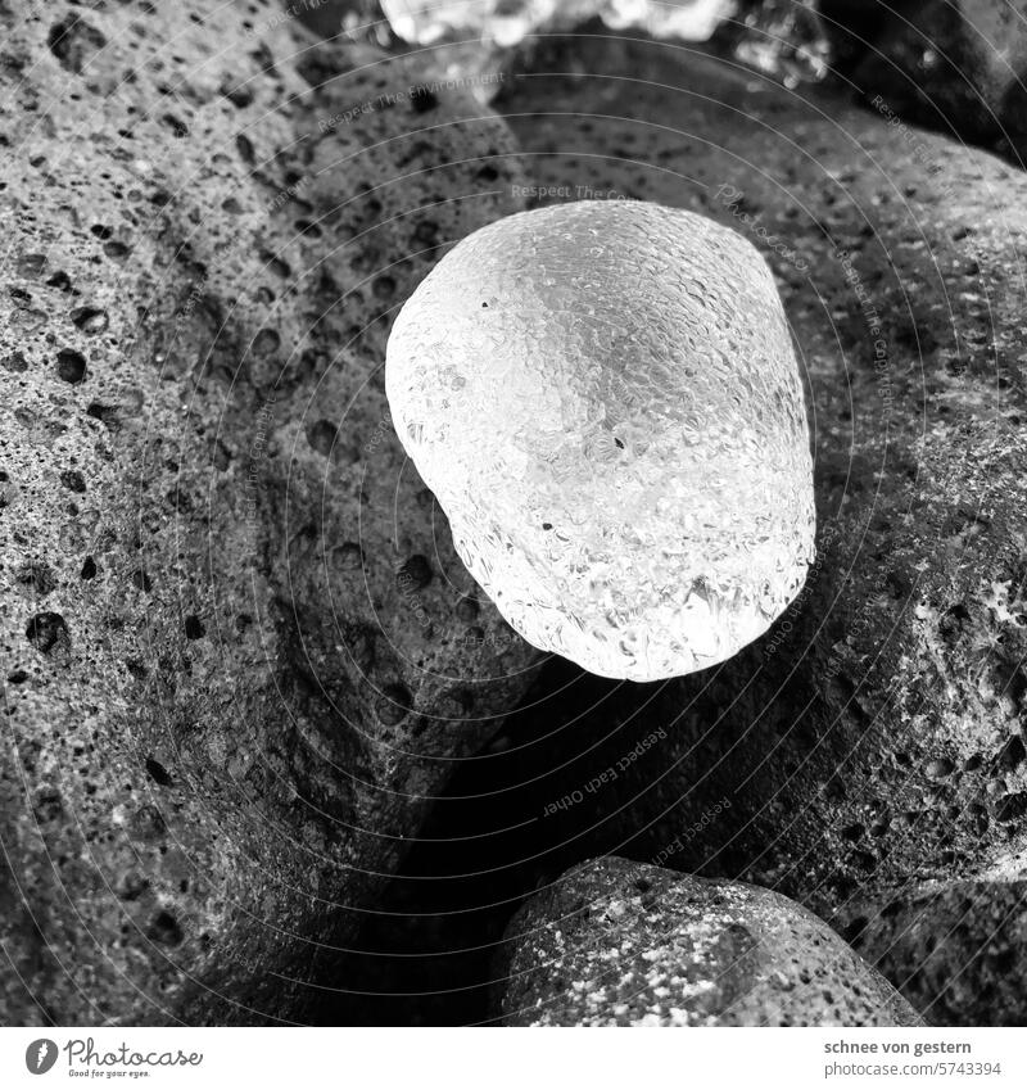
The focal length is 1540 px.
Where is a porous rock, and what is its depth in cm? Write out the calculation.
Position in the image: (681, 958)
Endpoints: (507, 939), (912, 1008)
Size in pixels = sqrt((912 - 507)^2 + (1008 - 939)^2) = 411 px
Physical size: about 7.6 cm
Distance = focal length * physical size / size in pixels = 1540 * 7.6 / 411 = 28.5 cm
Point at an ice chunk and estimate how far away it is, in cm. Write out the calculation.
Position in the image: (614, 433)
Endpoints: (517, 217), (714, 660)
Size in pixels = sqrt((714 - 517)^2 + (660 - 217)^2) = 485 px
Physical size: about 8.5 cm
Distance = focal length * physical size / size in pixels = 1540 * 8.5 / 485 = 27.0 cm
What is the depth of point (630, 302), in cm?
26.8
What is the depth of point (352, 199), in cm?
33.0
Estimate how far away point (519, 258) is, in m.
0.274
